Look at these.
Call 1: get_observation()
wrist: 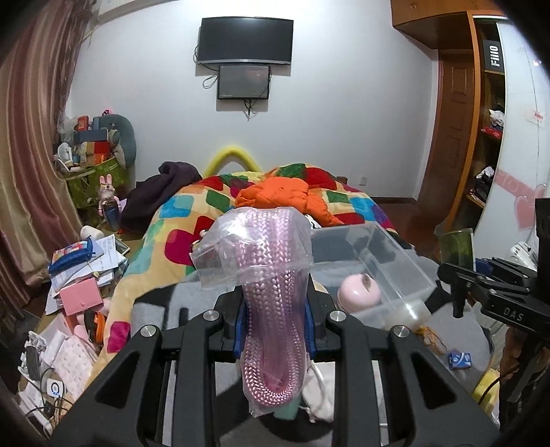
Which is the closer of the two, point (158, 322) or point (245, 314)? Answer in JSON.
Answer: {"result": "point (245, 314)"}
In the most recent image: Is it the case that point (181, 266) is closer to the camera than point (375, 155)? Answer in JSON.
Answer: {"result": true}
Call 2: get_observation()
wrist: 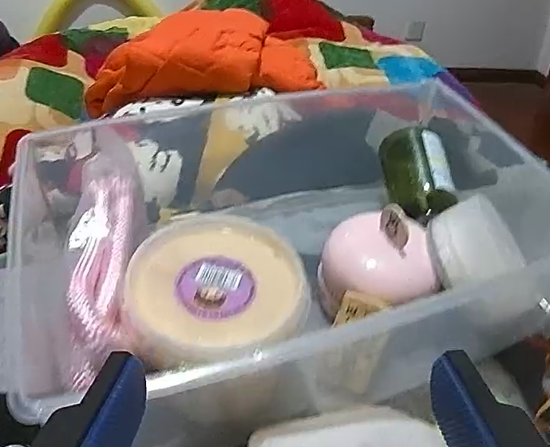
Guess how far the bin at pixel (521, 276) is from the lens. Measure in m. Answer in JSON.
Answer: {"result_m": 0.174}
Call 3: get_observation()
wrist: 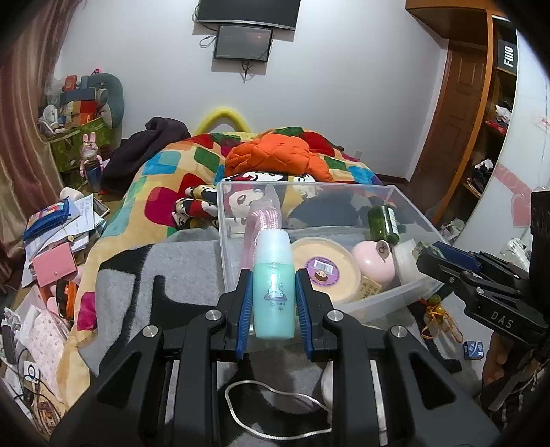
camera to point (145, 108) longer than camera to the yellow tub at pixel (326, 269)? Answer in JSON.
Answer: {"result": true}
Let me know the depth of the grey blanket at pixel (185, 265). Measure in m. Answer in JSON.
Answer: {"result_m": 0.213}
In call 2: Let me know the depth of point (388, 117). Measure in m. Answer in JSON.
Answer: {"result_m": 0.303}
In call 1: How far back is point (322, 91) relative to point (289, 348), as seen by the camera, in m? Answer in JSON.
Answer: {"result_m": 1.422}
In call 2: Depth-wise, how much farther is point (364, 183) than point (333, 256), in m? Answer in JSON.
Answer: {"result_m": 0.100}
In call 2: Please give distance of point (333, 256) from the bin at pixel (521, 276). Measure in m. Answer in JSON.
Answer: {"result_m": 0.089}
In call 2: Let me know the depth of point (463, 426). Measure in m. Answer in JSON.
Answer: {"result_m": 0.088}
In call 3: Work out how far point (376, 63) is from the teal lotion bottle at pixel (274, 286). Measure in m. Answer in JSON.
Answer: {"result_m": 2.116}
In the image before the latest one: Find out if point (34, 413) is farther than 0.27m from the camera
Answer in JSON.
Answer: {"result": false}
